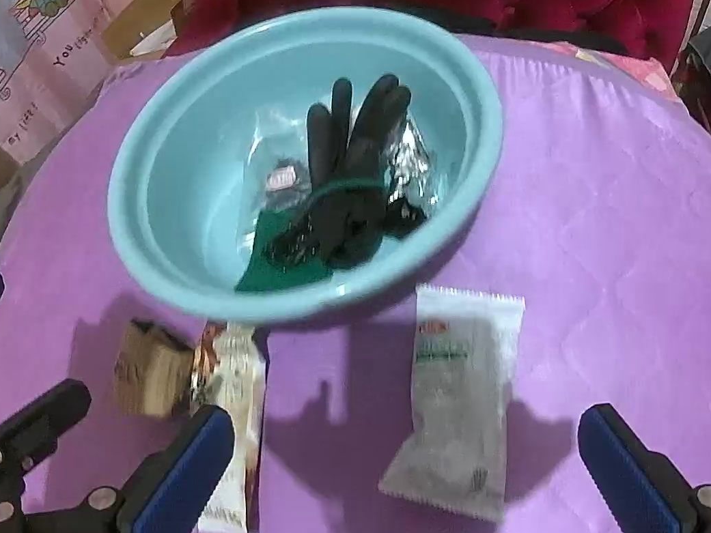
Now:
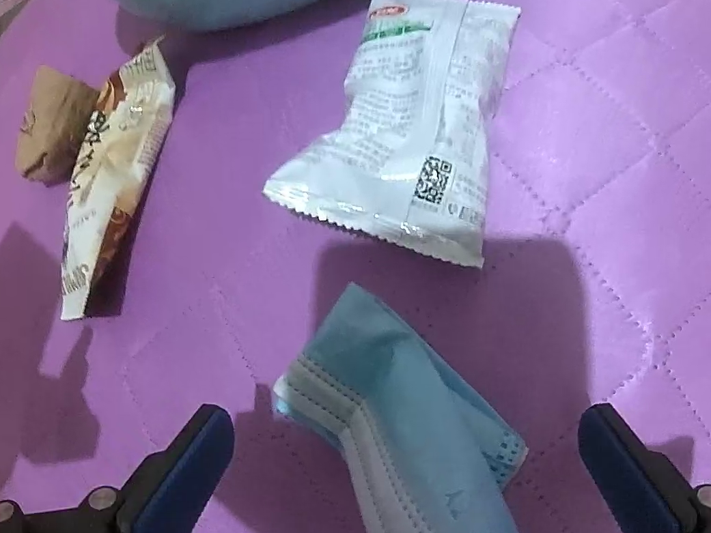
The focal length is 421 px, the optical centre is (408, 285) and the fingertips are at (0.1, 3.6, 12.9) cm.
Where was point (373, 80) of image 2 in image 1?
[433, 400]
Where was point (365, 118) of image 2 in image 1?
[433, 434]
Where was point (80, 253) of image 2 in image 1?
[231, 503]
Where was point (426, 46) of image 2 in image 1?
[466, 372]
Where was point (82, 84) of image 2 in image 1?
[178, 351]
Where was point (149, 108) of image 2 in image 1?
[247, 379]
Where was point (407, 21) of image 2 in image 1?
[450, 344]
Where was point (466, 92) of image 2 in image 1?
[494, 415]
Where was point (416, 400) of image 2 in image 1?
out of view
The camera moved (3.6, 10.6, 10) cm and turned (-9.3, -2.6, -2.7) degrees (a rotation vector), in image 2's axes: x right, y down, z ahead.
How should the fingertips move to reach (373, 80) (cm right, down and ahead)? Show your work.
Same point in image 1: (433, 400)
Lens distortion: too large to triangulate
Depth by eye: about 14.5 cm
Right of the camera: about -1.3 cm
Down from the camera: about -7.7 cm
Offset = (right, down, depth) - fingertips = (-1.3, -7.7, 14.5) - (0.1, 3.6, 12.9) = (-1.4, -11.3, 1.6) cm
If I closed now, would that point be between the fingertips? no
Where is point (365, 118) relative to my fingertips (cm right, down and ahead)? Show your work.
Same point in image 1: (433, 434)
Lens distortion: too large to triangulate
Depth by eye: about 13.6 cm
Right of the camera: about -1.5 cm
Down from the camera: about -5.8 cm
Offset = (right, down, depth) - fingertips = (-1.5, -5.8, 13.6) - (0.1, 3.6, 12.9) = (-1.6, -9.4, 0.7) cm
If I closed now, would that point be between the fingertips? no
